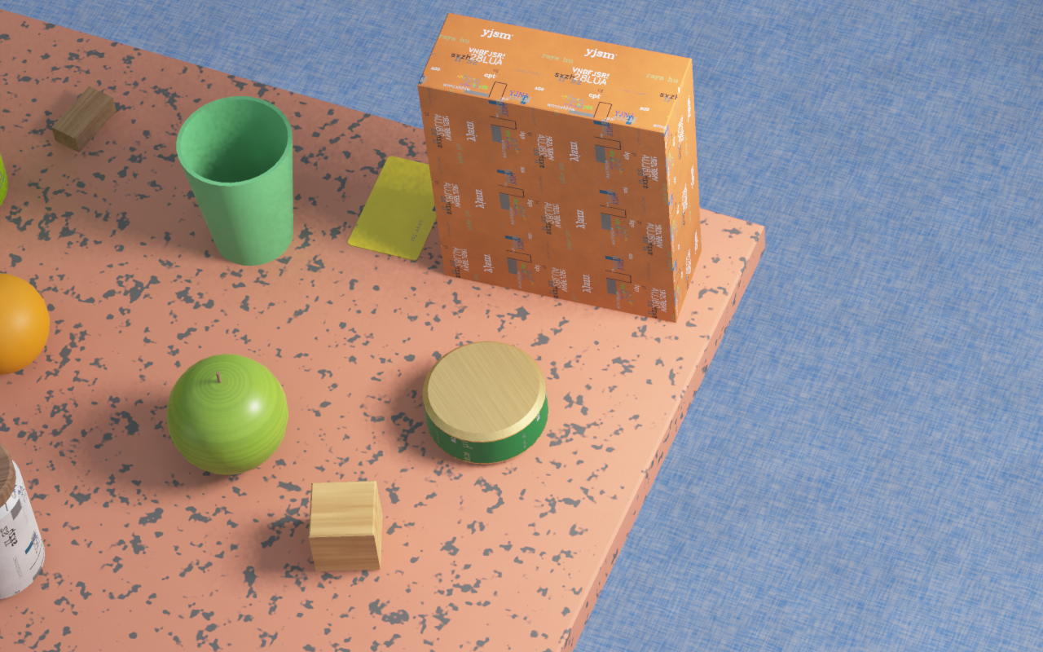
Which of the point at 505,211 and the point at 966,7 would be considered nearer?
the point at 505,211

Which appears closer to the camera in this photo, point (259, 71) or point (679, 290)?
point (679, 290)

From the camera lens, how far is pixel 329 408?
8.319 ft

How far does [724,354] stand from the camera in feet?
12.14

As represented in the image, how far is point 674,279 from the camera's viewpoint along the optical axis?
2520 millimetres

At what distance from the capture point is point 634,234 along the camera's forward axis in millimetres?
2490

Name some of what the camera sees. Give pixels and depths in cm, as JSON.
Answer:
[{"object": "can", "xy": [486, 402], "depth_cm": 248.6}, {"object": "card", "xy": [398, 211], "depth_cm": 263.6}]

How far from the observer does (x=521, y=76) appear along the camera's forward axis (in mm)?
2428

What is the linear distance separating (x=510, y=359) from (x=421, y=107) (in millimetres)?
189

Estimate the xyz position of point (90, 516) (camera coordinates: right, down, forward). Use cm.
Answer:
(-29.6, 13.1, 249.6)

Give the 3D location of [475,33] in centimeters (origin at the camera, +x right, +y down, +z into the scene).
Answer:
(-3.1, -19.7, 245.4)

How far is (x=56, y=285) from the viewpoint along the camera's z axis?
2618mm

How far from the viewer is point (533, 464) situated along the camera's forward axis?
2495mm

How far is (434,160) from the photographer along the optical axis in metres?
2.49

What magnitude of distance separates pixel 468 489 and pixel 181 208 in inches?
13.15

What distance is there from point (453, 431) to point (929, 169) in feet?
4.76

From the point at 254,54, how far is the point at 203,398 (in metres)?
1.57

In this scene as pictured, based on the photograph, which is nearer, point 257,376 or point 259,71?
point 257,376
